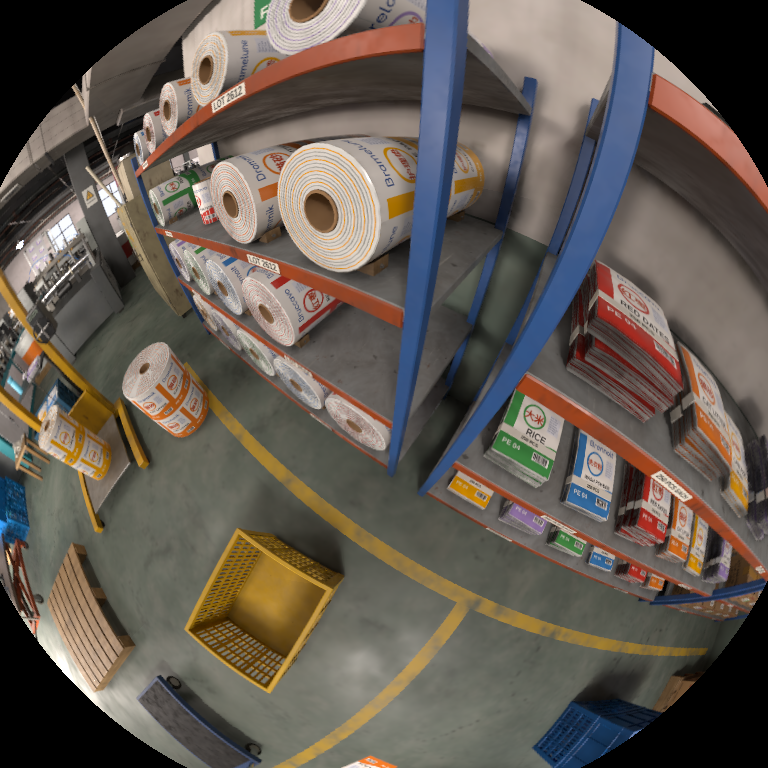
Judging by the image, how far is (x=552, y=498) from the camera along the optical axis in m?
0.627

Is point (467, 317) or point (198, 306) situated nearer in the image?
point (467, 317)

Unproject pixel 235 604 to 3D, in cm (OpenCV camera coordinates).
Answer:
(-75.0, 111.3, 82.1)

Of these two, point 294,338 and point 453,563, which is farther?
point 453,563

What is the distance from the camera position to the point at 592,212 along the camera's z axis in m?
0.152

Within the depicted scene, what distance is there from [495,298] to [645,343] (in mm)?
745

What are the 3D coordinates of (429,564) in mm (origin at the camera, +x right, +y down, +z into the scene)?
(217, 863, 1023)

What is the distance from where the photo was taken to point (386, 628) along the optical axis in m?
0.832

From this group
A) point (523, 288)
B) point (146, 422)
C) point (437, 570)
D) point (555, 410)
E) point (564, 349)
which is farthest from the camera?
point (146, 422)

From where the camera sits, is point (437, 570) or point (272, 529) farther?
point (272, 529)

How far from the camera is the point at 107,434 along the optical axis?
1.149 metres

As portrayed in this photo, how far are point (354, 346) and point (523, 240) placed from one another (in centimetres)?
71.6

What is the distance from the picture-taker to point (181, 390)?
3.871ft

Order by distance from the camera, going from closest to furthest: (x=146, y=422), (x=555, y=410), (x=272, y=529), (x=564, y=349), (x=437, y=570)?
1. (x=555, y=410)
2. (x=564, y=349)
3. (x=437, y=570)
4. (x=272, y=529)
5. (x=146, y=422)

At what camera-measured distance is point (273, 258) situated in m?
0.531

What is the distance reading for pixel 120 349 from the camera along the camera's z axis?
1794 mm

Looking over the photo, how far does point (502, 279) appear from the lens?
85.1 centimetres

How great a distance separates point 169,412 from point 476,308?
167.4cm

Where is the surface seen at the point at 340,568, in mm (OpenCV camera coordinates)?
(-206, 874, 1006)

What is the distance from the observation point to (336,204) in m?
0.353

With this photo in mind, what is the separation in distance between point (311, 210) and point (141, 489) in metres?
1.930

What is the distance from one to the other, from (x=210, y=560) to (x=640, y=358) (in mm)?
1773

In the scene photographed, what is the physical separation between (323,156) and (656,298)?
1001 millimetres
